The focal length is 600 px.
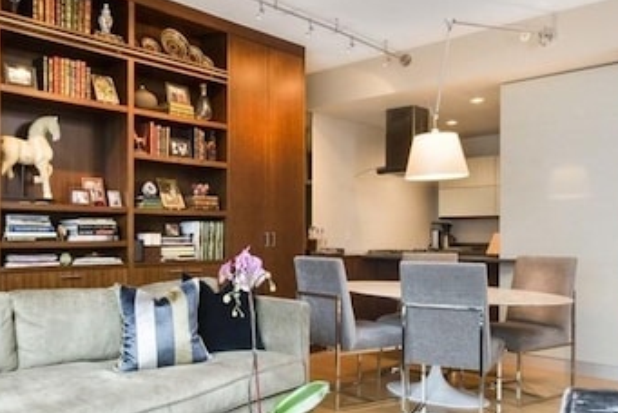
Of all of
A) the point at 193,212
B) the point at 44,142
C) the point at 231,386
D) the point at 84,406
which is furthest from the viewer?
the point at 193,212

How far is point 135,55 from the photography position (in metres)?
3.97

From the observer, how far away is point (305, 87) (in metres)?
5.69

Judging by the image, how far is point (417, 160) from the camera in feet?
14.5

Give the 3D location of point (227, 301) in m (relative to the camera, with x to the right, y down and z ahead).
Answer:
(-0.42, 0.49, 3.02)

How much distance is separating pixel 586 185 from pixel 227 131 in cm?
276

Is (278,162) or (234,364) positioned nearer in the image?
(234,364)

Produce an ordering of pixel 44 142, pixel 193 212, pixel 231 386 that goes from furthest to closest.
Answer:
1. pixel 193 212
2. pixel 44 142
3. pixel 231 386

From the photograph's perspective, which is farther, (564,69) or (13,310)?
(564,69)

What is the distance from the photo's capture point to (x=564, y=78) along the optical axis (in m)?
5.01

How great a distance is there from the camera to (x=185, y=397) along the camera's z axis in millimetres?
2324

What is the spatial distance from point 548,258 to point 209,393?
2.84 m

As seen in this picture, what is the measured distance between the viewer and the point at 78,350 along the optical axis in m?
2.68

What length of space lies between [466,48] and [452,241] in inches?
134

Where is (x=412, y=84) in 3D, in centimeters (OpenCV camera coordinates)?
(87, -105, 541)

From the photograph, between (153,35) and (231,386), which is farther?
(153,35)

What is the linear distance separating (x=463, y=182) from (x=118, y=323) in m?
5.66

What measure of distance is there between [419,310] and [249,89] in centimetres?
231

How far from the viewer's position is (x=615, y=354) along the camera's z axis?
4.73m

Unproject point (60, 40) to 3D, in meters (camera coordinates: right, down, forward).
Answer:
(-1.52, -1.01, 3.55)

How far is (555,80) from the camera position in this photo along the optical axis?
5059mm

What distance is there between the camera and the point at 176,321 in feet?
8.86

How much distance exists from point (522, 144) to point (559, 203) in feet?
1.89
